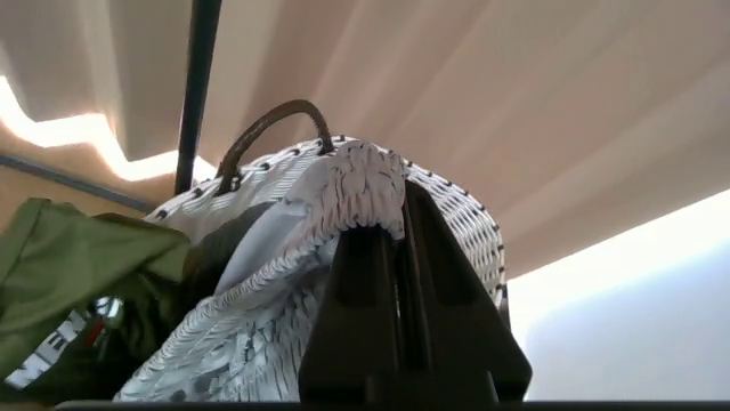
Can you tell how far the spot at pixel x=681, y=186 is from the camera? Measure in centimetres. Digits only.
62.6
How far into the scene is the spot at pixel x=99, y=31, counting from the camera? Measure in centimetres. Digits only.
52.3
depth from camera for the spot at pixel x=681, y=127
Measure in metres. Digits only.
0.566
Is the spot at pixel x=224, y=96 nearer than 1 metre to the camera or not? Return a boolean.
True
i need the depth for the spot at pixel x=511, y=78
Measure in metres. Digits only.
0.538
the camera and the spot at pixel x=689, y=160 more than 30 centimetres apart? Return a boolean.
True
